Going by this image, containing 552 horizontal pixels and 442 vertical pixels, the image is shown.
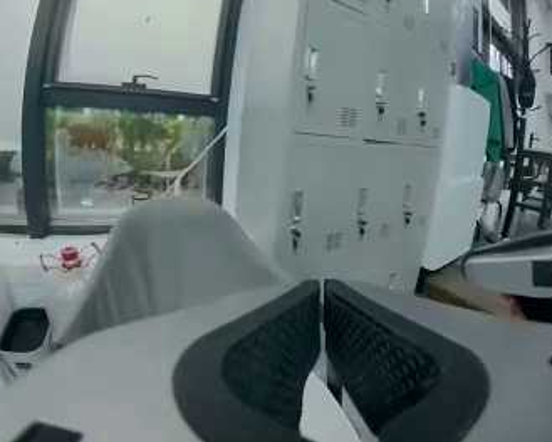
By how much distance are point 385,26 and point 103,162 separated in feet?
4.954

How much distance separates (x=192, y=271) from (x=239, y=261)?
4.58 inches

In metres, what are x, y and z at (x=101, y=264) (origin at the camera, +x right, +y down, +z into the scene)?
(-0.366, 0.105, 0.513)

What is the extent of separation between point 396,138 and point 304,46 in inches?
21.84

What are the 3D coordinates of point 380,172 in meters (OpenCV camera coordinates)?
(0.419, -0.187, 0.958)

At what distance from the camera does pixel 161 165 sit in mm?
1383

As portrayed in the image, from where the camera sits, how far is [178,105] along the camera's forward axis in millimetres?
1229

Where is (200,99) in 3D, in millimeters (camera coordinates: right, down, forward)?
(-425, -626, 1258)

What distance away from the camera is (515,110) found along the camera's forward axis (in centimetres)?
147.3

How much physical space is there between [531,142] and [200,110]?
3.358 metres

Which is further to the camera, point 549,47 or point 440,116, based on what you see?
point 549,47

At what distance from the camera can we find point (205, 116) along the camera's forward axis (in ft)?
4.432

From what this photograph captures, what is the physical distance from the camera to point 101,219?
1.346 m

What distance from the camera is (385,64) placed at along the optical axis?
0.787m

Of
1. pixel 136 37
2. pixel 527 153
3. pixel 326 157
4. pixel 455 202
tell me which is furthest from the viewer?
pixel 527 153

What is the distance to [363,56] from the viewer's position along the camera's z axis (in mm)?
736

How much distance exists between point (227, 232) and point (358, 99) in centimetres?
62.5

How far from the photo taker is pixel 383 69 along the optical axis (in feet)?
2.595

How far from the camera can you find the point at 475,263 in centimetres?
16.9

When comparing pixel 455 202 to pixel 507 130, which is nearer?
pixel 455 202

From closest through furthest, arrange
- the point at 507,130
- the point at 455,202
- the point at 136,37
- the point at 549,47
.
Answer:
the point at 136,37, the point at 455,202, the point at 507,130, the point at 549,47

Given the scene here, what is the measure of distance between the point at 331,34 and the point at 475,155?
47.42 inches

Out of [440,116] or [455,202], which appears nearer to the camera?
[440,116]
